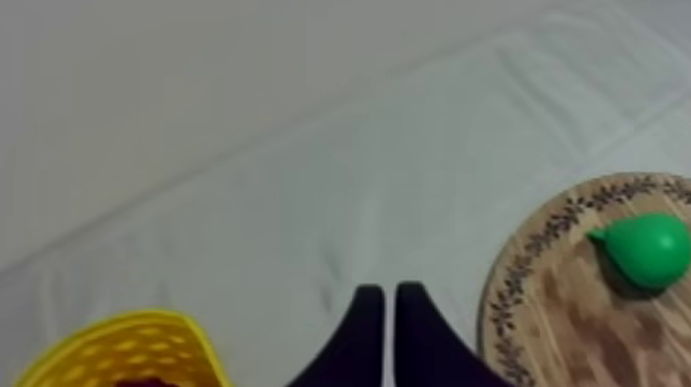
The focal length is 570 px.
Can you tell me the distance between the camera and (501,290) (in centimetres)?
47.1

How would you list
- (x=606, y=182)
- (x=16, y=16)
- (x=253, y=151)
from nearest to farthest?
(x=16, y=16) → (x=606, y=182) → (x=253, y=151)

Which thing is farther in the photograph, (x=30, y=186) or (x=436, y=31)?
(x=436, y=31)

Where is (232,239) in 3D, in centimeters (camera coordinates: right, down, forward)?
(-11.5, 4.7, 57.1)

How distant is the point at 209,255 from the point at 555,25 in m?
0.496

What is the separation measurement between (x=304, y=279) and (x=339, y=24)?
0.257 meters

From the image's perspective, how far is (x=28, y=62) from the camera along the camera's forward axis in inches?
17.39

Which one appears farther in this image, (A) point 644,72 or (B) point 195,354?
(A) point 644,72

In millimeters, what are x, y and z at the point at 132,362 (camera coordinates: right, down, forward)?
(-174, 139, 426)

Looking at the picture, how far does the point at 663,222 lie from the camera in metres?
0.434

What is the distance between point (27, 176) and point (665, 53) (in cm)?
72.9

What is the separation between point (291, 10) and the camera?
53.1 centimetres

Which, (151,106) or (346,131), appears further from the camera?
(346,131)

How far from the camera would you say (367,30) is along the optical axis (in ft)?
1.915

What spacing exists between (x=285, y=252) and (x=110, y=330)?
0.643ft

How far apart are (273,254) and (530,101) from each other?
319 mm

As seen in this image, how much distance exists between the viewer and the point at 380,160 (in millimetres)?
591

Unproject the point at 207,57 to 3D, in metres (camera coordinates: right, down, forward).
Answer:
(-0.133, -0.129, 0.525)

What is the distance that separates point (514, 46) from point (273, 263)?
0.382m

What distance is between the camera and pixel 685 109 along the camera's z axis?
542mm

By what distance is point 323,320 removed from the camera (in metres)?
0.499

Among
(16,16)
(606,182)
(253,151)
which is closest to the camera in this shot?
(16,16)

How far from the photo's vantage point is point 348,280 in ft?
1.700
